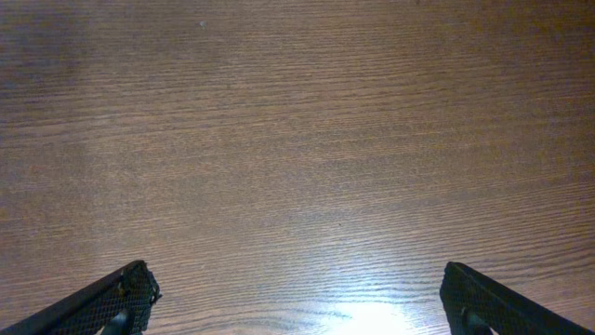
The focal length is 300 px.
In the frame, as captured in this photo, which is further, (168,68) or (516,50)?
(516,50)

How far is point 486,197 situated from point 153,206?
0.29m

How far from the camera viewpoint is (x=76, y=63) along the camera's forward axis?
0.736ft

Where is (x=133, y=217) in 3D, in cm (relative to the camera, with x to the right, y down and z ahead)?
(-12.3, 3.9, 22.9)

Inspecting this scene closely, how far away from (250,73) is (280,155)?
0.233 feet

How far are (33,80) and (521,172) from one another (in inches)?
16.34

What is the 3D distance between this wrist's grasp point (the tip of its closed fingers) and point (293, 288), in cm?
16.6

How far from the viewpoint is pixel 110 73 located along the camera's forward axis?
0.23 metres

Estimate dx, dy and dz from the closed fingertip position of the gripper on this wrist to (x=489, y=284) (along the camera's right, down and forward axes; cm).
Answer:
(4.9, -0.5, -2.0)

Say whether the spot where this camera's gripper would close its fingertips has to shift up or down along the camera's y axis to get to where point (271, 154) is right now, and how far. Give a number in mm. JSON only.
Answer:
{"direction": "up", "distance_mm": 44}

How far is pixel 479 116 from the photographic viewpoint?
27.5 centimetres

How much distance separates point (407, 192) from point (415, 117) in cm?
6.6

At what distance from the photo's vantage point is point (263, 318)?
0.24m

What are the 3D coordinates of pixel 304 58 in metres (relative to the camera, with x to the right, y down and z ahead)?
(0.008, -0.090, 0.251)

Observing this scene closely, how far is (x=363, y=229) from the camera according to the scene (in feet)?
0.84

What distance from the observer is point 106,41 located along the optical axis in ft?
0.75

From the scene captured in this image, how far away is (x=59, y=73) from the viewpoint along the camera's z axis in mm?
222

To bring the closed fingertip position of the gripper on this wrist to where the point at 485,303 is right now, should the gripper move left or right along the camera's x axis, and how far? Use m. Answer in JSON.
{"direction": "right", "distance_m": 0.047}

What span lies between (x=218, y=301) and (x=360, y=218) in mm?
133

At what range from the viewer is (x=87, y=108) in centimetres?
22.5

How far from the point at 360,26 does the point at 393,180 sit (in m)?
0.14

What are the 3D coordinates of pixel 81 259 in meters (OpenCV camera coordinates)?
(-0.160, 0.069, 0.223)

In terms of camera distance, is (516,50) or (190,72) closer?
(190,72)

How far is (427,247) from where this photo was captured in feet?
0.87
